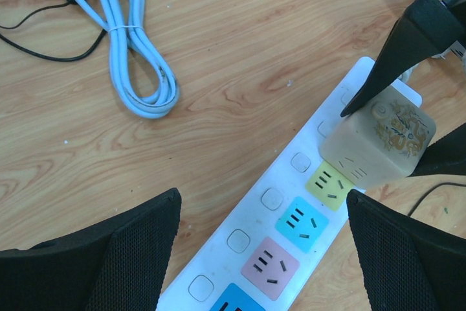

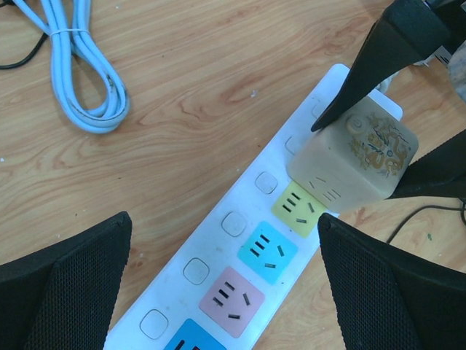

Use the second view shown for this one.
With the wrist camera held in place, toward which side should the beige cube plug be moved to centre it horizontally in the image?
Left.
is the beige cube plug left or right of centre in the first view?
Right.
